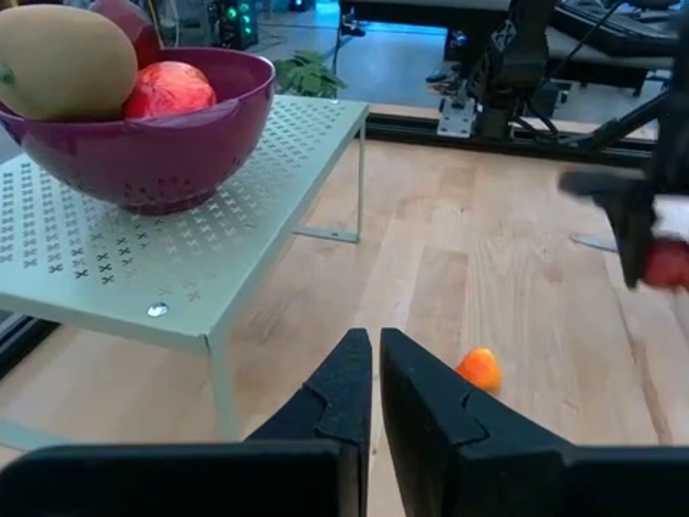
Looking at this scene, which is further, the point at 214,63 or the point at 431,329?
the point at 431,329

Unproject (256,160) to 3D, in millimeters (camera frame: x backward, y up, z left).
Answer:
(-338, 72, 65)

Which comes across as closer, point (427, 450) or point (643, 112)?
point (427, 450)

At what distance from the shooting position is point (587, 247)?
52.4cm

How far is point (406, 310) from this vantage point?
434 millimetres

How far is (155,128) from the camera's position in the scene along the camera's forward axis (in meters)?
0.201

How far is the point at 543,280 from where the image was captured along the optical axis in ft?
1.557

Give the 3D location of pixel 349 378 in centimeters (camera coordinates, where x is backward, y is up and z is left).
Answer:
(-7.8, -2.0, -0.1)

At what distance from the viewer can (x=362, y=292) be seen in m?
0.455

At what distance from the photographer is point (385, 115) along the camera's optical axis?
0.812 metres

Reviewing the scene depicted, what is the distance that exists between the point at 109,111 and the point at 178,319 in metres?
0.109

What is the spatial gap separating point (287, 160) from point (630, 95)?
39.61 inches

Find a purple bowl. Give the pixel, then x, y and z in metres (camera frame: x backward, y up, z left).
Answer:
(138, 137), at (-0.205, 0.054, 0.092)

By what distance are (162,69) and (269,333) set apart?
23.0 cm

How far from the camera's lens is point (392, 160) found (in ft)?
2.309

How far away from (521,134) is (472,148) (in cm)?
8.2

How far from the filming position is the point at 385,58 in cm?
406.1
